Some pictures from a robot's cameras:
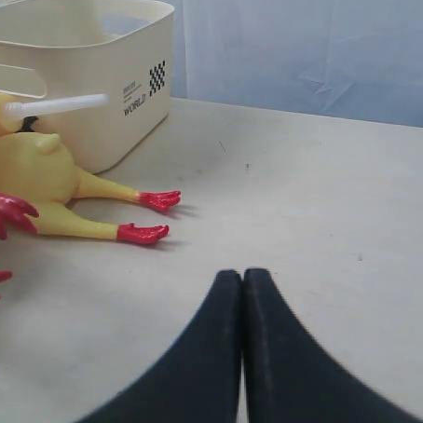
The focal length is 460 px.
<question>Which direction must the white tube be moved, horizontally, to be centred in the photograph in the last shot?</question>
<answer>right</answer>
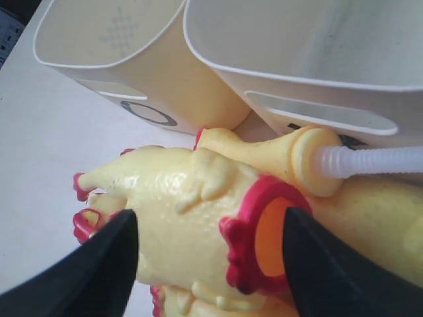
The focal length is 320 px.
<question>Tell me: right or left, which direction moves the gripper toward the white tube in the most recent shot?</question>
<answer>right</answer>
